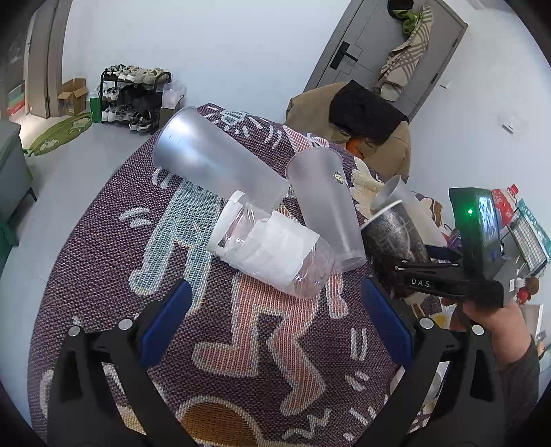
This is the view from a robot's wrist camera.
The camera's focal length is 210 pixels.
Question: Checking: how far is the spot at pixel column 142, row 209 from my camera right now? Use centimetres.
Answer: 19.4 cm

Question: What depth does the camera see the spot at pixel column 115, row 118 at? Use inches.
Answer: 50.1 in

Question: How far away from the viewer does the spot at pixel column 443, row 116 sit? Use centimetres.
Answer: 101.7 cm

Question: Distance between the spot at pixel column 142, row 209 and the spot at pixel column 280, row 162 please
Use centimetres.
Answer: 23.1 cm

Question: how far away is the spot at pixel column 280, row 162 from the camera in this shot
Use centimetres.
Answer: 34.7 cm

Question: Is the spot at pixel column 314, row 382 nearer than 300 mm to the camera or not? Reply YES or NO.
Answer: YES

